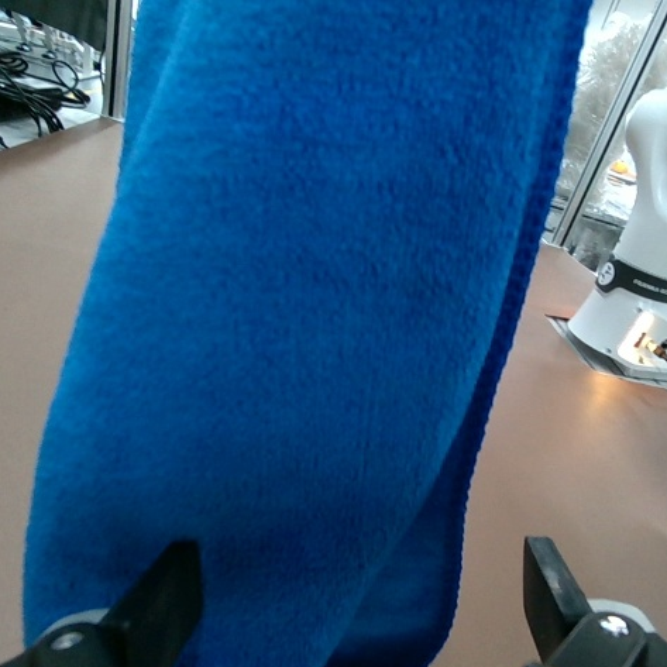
Operator: In your own frame, how far and which ways do you need to move to touch the towel @ (302, 302)?
Robot: left 1.2 cm / up 7.5 cm / back 3.0 cm
